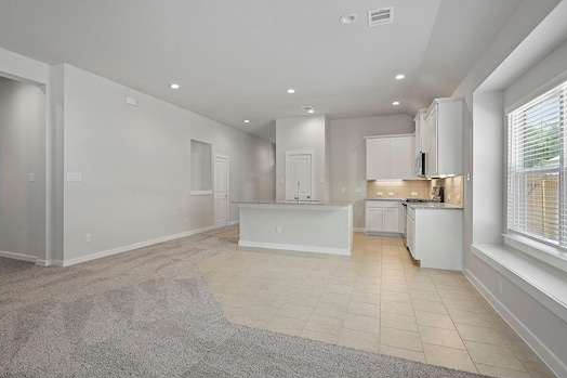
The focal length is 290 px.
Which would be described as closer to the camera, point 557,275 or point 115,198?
point 557,275

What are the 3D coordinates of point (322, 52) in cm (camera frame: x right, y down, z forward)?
(51, -182, 389)

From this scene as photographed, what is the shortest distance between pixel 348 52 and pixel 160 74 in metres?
2.91

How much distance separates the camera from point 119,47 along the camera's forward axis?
359 centimetres

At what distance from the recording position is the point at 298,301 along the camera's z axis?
3.07 m

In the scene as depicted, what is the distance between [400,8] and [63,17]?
3.48m

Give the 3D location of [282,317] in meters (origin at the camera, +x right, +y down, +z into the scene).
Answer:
(-0.01, 1.18, 2.68)

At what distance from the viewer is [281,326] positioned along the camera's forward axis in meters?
2.50

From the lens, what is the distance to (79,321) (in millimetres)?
2479

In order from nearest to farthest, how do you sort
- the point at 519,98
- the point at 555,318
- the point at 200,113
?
the point at 555,318, the point at 519,98, the point at 200,113

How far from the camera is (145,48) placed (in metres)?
3.65

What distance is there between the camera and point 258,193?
35.5ft

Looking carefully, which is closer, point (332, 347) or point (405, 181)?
point (332, 347)

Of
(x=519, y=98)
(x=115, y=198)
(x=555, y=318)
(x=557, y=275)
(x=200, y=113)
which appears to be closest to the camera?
(x=555, y=318)

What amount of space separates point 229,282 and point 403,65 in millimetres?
3932

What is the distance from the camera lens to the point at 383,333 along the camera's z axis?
2.44 m

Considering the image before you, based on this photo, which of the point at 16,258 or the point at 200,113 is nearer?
the point at 16,258

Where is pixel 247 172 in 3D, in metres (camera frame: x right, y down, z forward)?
(-1.28, -0.56, 9.96)

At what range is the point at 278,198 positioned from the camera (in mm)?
7881

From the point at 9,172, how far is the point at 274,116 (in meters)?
5.46

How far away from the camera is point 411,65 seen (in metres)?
4.37

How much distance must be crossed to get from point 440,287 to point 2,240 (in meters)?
6.72

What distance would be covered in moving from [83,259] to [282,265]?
10.2 ft
